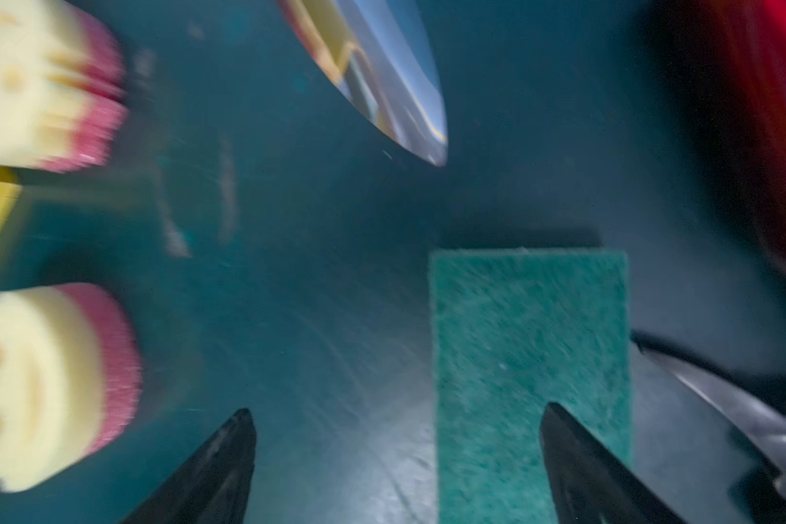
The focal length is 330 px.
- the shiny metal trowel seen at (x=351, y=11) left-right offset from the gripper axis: left 1.6 cm
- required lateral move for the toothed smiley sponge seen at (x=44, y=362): left
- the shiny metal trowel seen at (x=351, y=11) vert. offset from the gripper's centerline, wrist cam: up 10.6 cm
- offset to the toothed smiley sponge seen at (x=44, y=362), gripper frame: left 17.8 cm, down 4.4 cm, forward 6.3 cm
